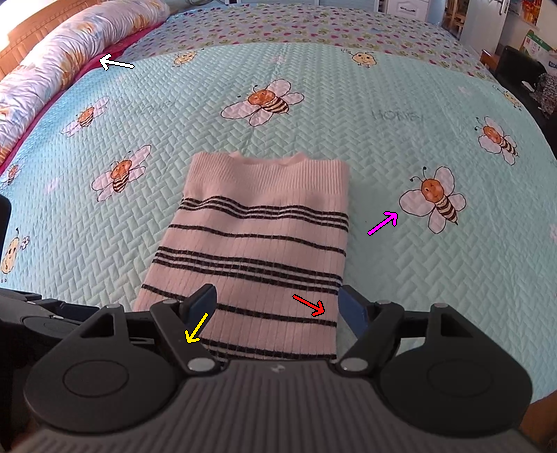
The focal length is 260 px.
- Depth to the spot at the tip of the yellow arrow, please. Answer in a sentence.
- The spot at the tip of the yellow arrow appears at a camera distance of 64mm.
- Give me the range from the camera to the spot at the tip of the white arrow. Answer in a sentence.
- Judging by eye, the spot at the tip of the white arrow is 766mm from the camera.
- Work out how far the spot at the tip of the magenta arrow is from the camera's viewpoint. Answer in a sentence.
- The picture puts the spot at the tip of the magenta arrow at a depth of 337mm.
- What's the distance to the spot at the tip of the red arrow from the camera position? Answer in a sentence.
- Measured from the camera, the spot at the tip of the red arrow is 236mm away.
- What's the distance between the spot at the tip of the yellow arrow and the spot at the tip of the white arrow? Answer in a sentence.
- The actual distance between the spot at the tip of the yellow arrow and the spot at the tip of the white arrow is close to 1289mm.
